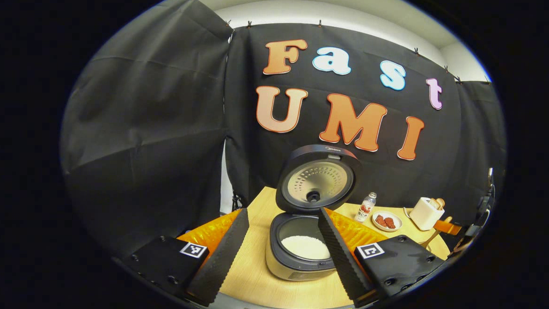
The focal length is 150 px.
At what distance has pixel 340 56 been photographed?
665 millimetres

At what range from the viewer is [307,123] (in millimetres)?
827

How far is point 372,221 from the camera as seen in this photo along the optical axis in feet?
1.98

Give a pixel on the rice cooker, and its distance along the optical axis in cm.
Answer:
(301, 261), 26.1 cm

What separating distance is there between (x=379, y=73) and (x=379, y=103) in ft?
0.76

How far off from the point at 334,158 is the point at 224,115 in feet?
2.87

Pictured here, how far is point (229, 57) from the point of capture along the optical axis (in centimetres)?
83.3

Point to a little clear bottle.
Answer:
(367, 207)

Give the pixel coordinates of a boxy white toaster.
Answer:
[426,212]

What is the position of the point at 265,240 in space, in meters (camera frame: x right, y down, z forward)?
(-0.038, 0.374, 0.487)

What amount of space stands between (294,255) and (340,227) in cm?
26.4

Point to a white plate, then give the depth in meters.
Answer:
(386, 221), 0.569 meters

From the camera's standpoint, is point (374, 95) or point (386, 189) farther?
point (386, 189)

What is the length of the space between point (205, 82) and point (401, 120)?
3.999ft

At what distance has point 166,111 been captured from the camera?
54.2cm

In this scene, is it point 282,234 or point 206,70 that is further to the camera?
point 206,70

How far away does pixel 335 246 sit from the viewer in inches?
3.36

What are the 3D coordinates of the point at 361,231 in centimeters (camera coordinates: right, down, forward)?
(6.8, 7.0, 8.9)

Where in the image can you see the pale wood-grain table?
(258,280)

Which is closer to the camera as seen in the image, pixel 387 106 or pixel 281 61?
pixel 387 106

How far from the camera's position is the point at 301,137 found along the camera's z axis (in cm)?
86.5

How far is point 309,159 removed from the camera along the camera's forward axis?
1.110ft
